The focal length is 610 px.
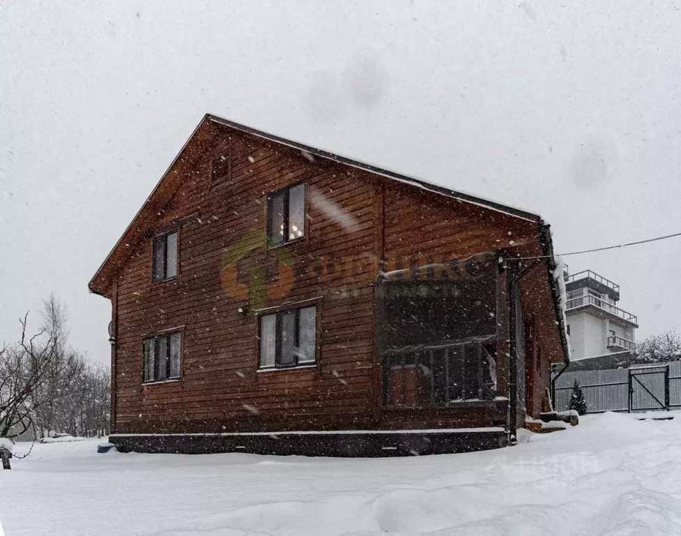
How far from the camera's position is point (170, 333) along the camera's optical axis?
1549 cm

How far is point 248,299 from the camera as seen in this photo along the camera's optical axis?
13422mm

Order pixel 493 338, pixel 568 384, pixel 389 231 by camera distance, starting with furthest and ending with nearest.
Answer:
pixel 568 384, pixel 389 231, pixel 493 338

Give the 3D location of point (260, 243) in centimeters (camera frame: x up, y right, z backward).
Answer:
(54, -174, -1337)

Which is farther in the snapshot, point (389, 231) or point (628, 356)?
point (628, 356)

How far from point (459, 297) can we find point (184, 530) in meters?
9.68

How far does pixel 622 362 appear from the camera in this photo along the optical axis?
91.2 feet

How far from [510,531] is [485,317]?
8292mm

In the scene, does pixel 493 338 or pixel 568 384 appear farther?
pixel 568 384

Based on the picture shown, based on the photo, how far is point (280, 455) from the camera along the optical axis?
39.9 feet

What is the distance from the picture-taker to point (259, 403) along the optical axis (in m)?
12.7

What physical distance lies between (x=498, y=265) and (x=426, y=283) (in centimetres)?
147

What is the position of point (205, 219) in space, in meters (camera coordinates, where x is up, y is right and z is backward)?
(1.18, -3.29, -14.93)

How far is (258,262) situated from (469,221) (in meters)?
5.13

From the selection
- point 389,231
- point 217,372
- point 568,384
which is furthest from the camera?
point 568,384

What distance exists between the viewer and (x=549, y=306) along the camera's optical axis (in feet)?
43.6

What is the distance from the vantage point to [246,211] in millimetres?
13891

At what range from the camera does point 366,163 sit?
11.2m

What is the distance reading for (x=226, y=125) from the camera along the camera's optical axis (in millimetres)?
14477

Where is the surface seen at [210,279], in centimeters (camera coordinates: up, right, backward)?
(-27, -307, -1448)

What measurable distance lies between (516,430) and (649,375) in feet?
52.4

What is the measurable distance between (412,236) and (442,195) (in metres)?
0.91

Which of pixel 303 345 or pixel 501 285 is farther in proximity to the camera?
pixel 303 345
